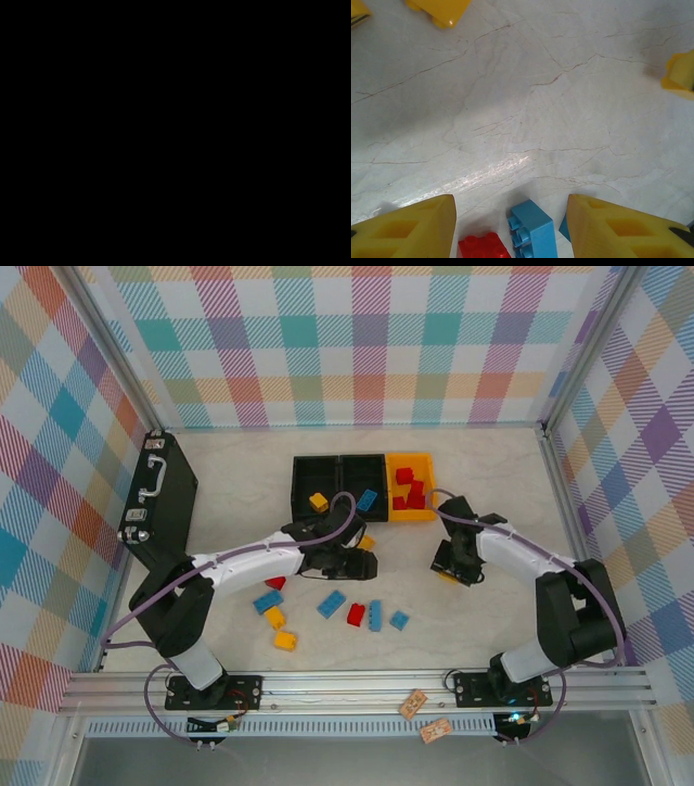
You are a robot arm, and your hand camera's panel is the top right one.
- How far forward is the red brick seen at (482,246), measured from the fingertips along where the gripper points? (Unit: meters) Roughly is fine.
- Around 0.03 meters forward.
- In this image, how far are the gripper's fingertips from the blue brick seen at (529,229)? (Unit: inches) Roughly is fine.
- Close to 3 inches.
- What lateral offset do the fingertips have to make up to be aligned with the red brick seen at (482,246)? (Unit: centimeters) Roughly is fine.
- Probably 2 centimeters left.
